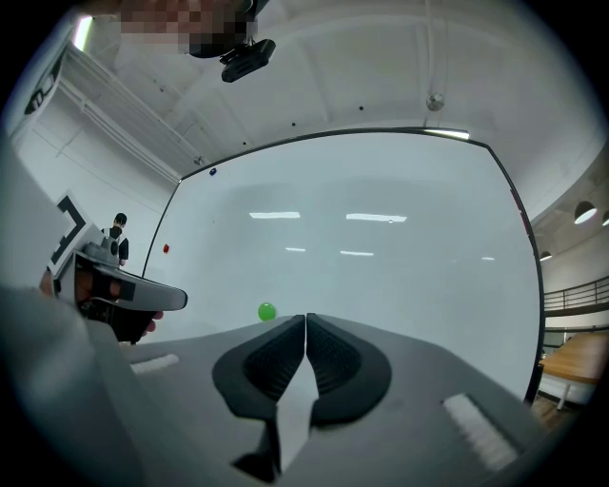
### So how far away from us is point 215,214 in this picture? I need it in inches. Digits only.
13.0

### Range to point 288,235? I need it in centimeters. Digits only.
24.7

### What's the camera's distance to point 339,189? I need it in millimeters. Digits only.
251

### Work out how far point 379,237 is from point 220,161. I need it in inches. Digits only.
21.9

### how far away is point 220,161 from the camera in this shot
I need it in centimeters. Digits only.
43.7

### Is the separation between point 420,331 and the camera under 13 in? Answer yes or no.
Yes.

